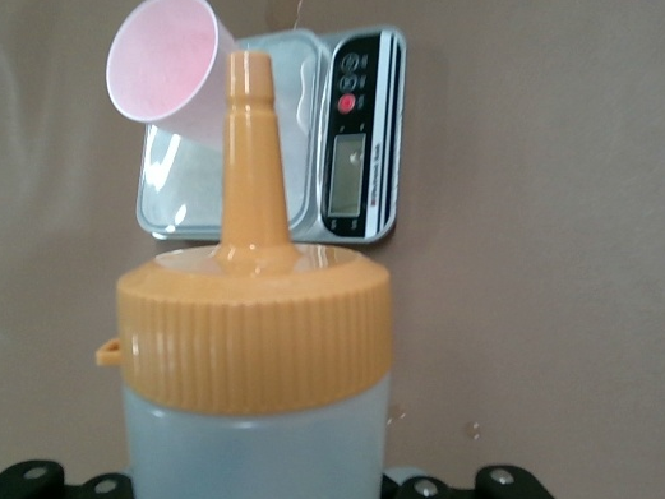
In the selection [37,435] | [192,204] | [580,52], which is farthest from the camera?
[37,435]

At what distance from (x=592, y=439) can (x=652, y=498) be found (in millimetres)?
38

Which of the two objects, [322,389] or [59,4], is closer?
[322,389]

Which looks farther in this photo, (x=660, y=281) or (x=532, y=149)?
(x=532, y=149)

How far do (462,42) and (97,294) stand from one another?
357 mm

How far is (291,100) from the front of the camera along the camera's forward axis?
33.8 cm

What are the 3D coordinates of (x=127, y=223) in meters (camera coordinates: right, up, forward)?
(-0.180, 0.022, 0.427)

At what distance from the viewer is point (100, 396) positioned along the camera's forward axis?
0.412 metres

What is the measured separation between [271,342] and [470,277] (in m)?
0.259

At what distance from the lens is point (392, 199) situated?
0.317 m

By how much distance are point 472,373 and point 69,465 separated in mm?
351

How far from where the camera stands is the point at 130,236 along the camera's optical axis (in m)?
0.424

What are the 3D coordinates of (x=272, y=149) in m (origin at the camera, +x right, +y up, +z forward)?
(-0.011, 0.019, 0.093)

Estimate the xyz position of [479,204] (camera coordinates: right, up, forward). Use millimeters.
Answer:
(93, 28, 317)

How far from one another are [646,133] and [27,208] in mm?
519

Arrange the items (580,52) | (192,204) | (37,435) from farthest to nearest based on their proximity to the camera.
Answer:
(37,435) → (192,204) → (580,52)

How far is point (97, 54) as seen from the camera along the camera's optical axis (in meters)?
0.472

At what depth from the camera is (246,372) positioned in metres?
0.072

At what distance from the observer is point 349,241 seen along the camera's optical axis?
0.324 metres

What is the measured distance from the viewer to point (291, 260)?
8.9 centimetres

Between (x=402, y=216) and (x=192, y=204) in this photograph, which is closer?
(x=402, y=216)

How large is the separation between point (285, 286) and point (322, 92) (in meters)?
0.286

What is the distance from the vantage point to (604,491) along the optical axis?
0.884ft
